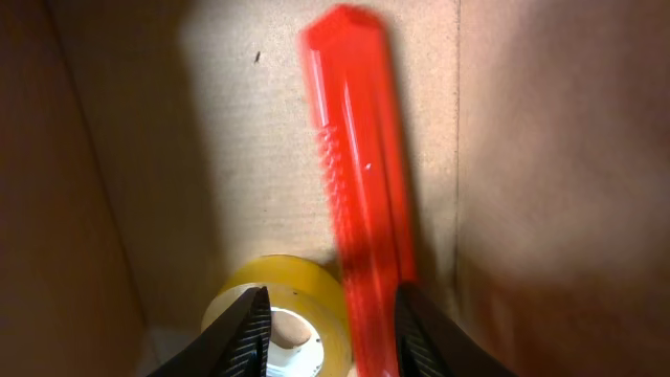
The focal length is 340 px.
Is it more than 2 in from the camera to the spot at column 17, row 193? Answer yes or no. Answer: Yes.
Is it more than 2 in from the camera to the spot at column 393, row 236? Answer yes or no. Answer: Yes.
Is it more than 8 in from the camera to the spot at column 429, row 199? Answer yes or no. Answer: No.
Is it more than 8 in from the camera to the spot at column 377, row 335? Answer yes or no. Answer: No.
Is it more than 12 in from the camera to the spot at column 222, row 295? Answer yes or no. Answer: No.
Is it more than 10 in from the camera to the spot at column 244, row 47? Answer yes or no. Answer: No.
